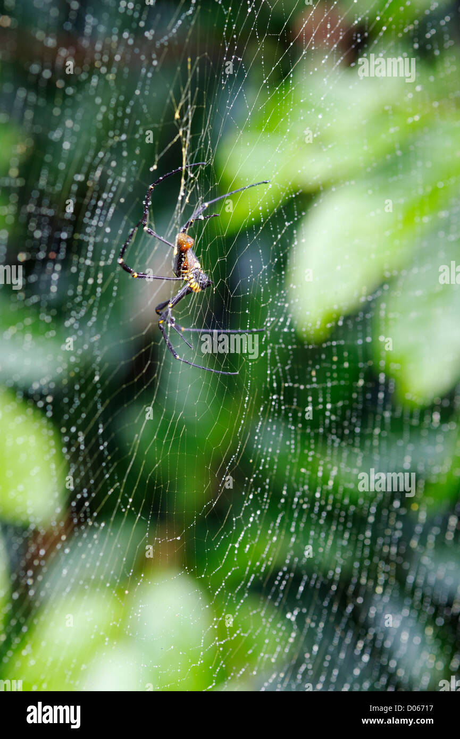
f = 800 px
Input: Is the distance from the camera to the orb spider at (181, 268) greater than the distance to the surface at (439, 303)?
Output: yes
Input: Let me know the depth of the surface at (231, 286).
Output: around 35.6 cm
Input: In this picture, how far from the camera is the surface at (202, 458)?
Output: around 38.1 cm
Input: What's the distance to the surface at (180, 84) from the camera position?
Output: around 40.6 cm
Input: Q: distance between the orb spider at (181, 268) and the surface at (180, 84)?
Output: around 10.8 cm
